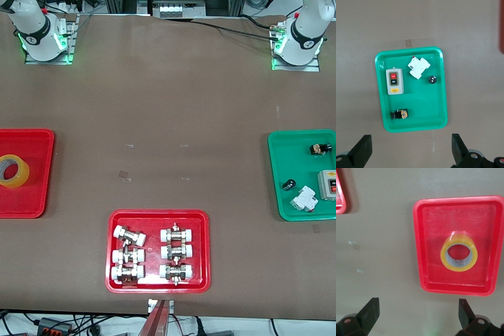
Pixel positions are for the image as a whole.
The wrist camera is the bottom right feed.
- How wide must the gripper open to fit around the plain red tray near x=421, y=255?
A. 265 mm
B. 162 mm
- A.
